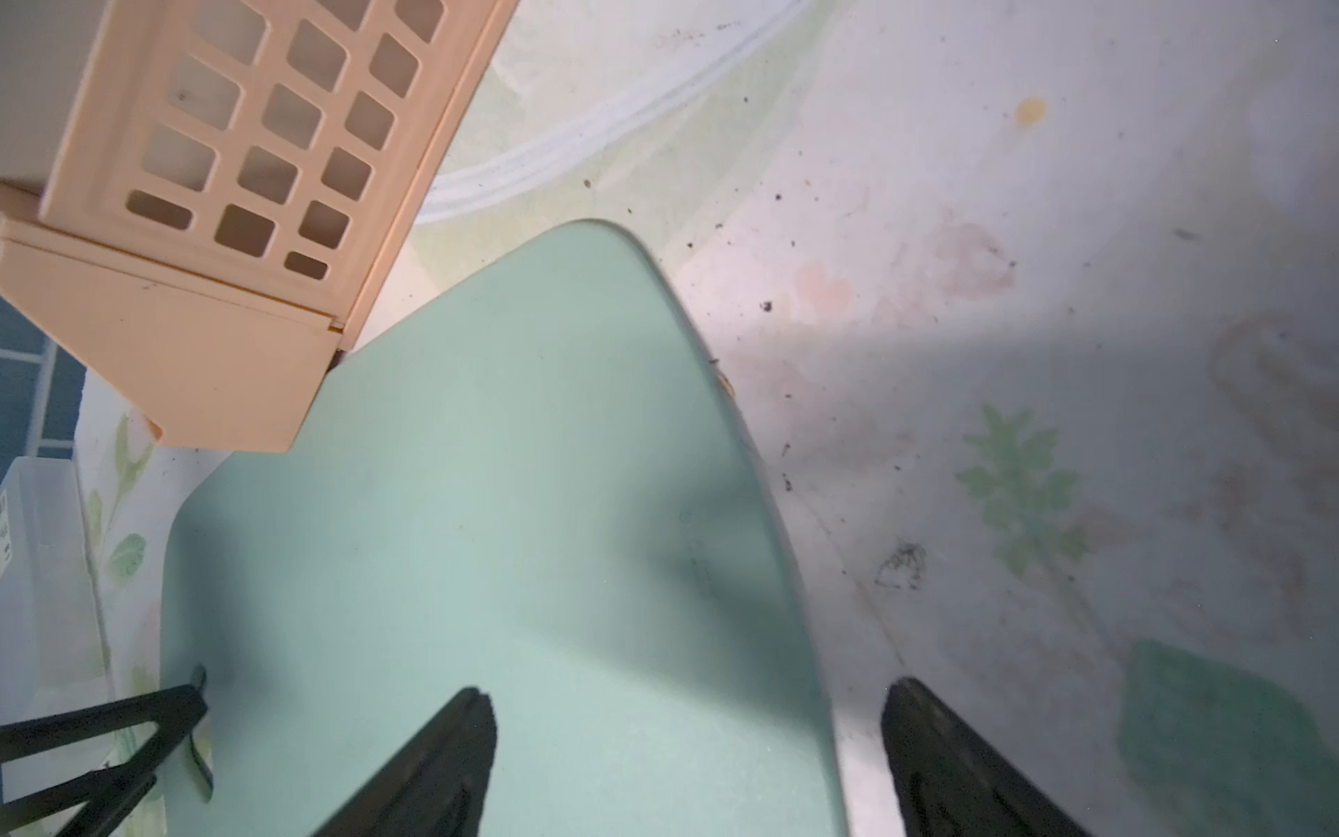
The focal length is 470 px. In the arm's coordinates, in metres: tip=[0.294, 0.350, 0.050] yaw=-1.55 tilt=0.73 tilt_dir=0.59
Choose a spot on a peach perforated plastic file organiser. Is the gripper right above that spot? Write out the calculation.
Peach perforated plastic file organiser: at (182, 363)
Going straight down, the gripper lands at: (745, 648)
Error right in the picture ≈ -0.188 m
Error up in the picture ≈ 0.080 m
Picture right, in the arm's axes = (cos(yaw), sin(yaw)) = (cos(-1.55), sin(-1.55)) = (0.021, -1.000)
Picture up, in the arm's axes = (-sin(yaw), cos(yaw)) = (1.000, 0.021)
Move = error right × picture right + error up × picture up = -0.188 × (0.021, -1.000) + 0.080 × (1.000, 0.021) = (0.076, 0.190) m
New position = tip + move = (0.294, 0.350) + (0.076, 0.190) = (0.370, 0.540) m
Distance to move = √(0.076² + 0.190²) = 0.205 m
Lined up (within 0.02 m)? 0.205 ≥ 0.02, so no
